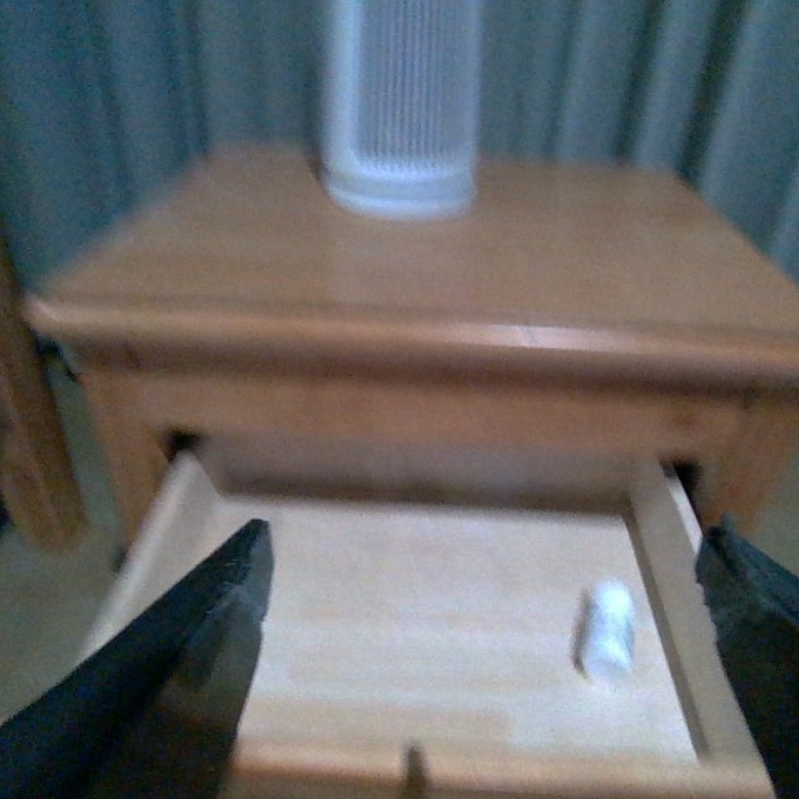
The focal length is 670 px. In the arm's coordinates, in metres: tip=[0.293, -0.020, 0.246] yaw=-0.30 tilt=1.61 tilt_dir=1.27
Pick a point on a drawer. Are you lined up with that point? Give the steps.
Drawer: at (420, 623)
Spot straight below the gripper: below the picture
Offset right in the picture ≈ 0.008 m
Offset up in the picture ≈ 0.243 m
Picture right, in the arm's axes = (cos(yaw), sin(yaw)) = (cos(-0.30), sin(-0.30)) = (0.955, -0.296)
Picture up, in the arm's axes = (-sin(yaw), cos(yaw)) = (0.296, 0.955)
Move = offset right × picture right + offset up × picture up = 0.008 × (0.955, -0.296) + 0.243 × (0.296, 0.955) = (0.080, 0.230) m
New position = tip + move = (0.293, -0.020) + (0.080, 0.230) = (0.373, 0.210) m
Length of the move = √(0.080² + 0.230²) = 0.244 m
Lined up (within 0.02 m)? 0.244 ≥ 0.02, so no
